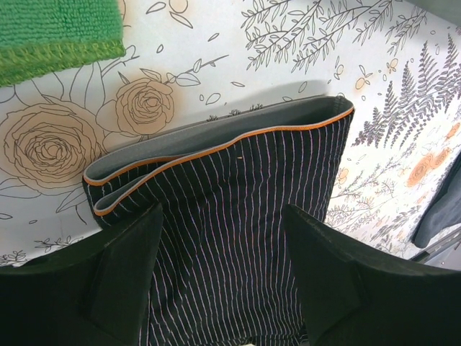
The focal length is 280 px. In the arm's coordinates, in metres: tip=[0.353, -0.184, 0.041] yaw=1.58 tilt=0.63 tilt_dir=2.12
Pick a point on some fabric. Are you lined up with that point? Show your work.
Fabric: pixel (48, 36)
Where the gripper would land, going straight down: (211, 198)
Error right in the picture ~ -0.056 m
Error up in the picture ~ 0.087 m
Picture right, in the arm's axes = (cos(yaw), sin(yaw)) = (cos(1.58), sin(1.58)) = (-0.009, 1.000)
Picture up, in the arm's axes = (-sin(yaw), cos(yaw)) = (-1.000, -0.009)
Move = error right * picture right + error up * picture up = -0.056 * (-0.009, 1.000) + 0.087 * (-1.000, -0.009) = (-0.086, -0.057) m
Goal = tip + move = (0.353, -0.184) + (-0.086, -0.057) = (0.267, -0.241) m
Length of the move = sqrt((-0.086)**2 + (-0.057)**2) = 0.103 m
Lined up (within 0.02 m)? 0.103 >= 0.02, so no
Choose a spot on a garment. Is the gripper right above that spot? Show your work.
Garment: pixel (223, 176)
Where the gripper would land, going straight down: (211, 198)
Error right in the picture ~ 0.006 m
Error up in the picture ~ 0.014 m
Picture right, in the arm's axes = (cos(yaw), sin(yaw)) = (cos(1.58), sin(1.58)) = (-0.009, 1.000)
Picture up, in the arm's axes = (-sin(yaw), cos(yaw)) = (-1.000, -0.009)
Move = error right * picture right + error up * picture up = 0.006 * (-0.009, 1.000) + 0.014 * (-1.000, -0.009) = (-0.014, 0.006) m
Goal = tip + move = (0.353, -0.184) + (-0.014, 0.006) = (0.339, -0.178) m
Length of the move = sqrt((-0.014)**2 + 0.006**2) = 0.015 m
Lined up (within 0.02 m)? 0.015 < 0.02, so yes
